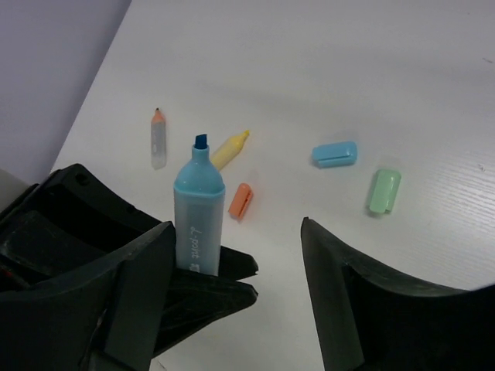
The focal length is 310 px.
the yellow marker lateral position vs fingertips:
19 mm left.
the blue cap located at (332,154) lateral position vs fingertips:
95 mm right.
fingertips to the yellow marker along approach axis:
212 mm.
the orange cap located at (243,196) forward separation from the fingertips along the gripper's axis:
144 mm.
fingertip plane to the blue cap located at (332,154):
155 mm.
